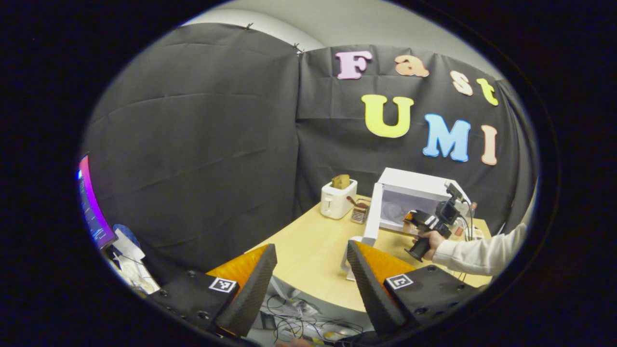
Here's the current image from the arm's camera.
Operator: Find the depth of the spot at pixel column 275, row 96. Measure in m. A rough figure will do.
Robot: It's roughly 0.92 m from the lens.
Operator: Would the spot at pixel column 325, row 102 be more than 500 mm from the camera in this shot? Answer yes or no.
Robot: yes
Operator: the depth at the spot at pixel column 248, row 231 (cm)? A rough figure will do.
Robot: Roughly 90 cm from the viewpoint.
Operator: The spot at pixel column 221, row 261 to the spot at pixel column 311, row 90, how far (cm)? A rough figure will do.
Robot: ~157 cm
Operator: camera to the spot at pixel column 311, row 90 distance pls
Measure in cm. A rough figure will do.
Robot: 107 cm, roughly.
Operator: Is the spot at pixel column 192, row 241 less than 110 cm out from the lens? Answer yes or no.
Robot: yes
